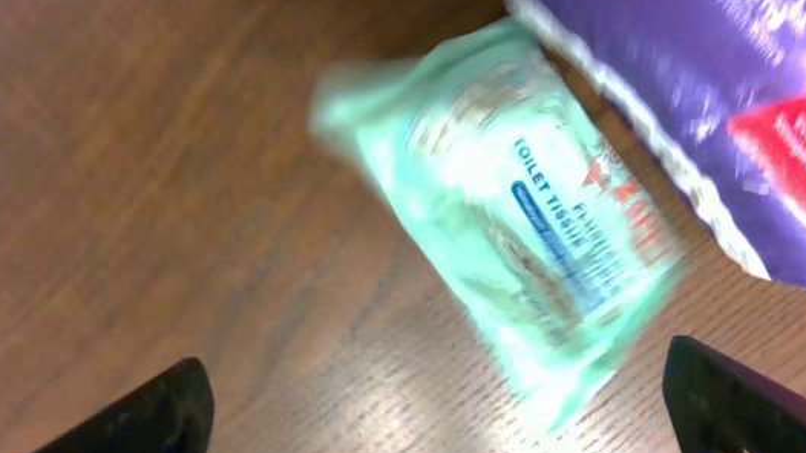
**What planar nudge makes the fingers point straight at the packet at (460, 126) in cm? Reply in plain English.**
Roughly 1.1 centimetres to the right and 3.2 centimetres up.

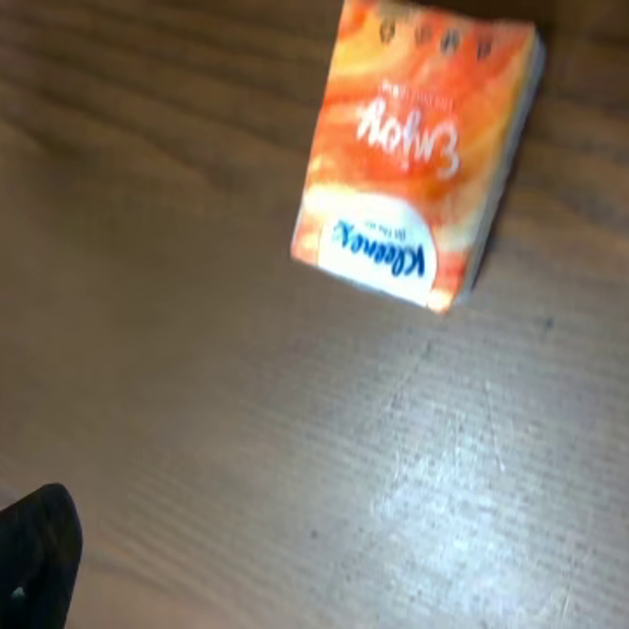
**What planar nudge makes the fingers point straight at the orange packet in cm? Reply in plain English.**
Roughly 2.2 centimetres to the right and 6.7 centimetres up.

